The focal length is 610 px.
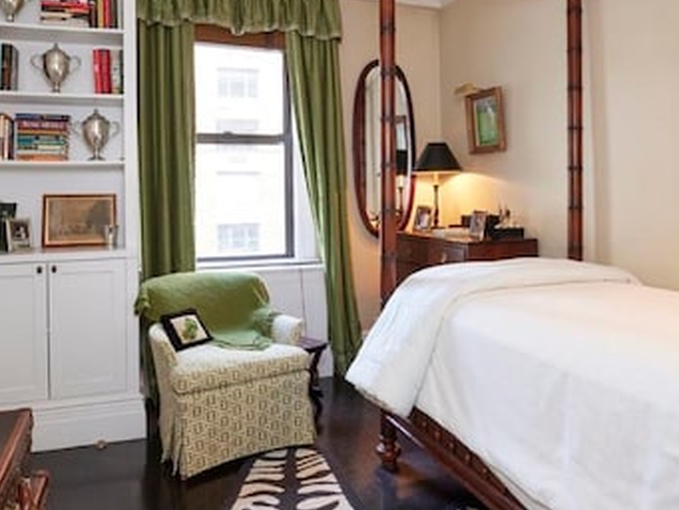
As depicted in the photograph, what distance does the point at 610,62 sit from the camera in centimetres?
291

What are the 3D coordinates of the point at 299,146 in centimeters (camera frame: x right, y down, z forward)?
(-25, -71, 391)

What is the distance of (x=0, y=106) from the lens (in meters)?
3.18

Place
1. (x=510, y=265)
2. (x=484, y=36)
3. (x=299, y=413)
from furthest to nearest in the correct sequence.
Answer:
(x=484, y=36) → (x=299, y=413) → (x=510, y=265)

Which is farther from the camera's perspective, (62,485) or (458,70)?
(458,70)

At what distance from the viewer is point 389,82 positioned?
2.66 metres

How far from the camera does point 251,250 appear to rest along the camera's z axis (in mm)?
4084

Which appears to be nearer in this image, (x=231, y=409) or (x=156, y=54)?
(x=231, y=409)

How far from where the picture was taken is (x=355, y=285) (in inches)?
165

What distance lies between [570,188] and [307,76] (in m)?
1.77

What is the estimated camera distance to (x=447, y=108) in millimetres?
4289

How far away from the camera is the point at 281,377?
2902 mm

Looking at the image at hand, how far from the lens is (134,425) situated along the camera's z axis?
320 cm

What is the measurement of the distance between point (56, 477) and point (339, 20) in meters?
2.98

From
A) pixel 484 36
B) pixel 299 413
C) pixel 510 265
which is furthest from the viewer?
pixel 484 36

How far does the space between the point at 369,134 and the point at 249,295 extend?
1.46 metres

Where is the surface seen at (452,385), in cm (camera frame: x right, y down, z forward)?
(38, 43, 213)

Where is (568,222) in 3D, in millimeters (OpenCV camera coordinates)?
(1192, -179, 3177)

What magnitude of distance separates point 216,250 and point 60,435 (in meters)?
1.38

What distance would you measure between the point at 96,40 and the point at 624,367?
3.04m

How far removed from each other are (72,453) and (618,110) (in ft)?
10.1

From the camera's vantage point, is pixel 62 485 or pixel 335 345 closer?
pixel 62 485

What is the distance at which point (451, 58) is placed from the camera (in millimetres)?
4174
